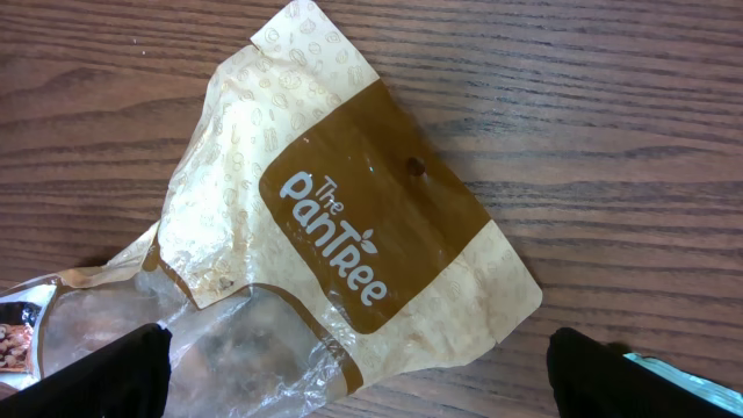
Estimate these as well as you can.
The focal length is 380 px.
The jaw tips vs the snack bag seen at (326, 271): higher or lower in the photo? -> lower
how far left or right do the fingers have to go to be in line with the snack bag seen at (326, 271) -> left: 15mm
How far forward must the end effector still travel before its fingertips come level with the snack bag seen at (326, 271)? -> approx. 42mm
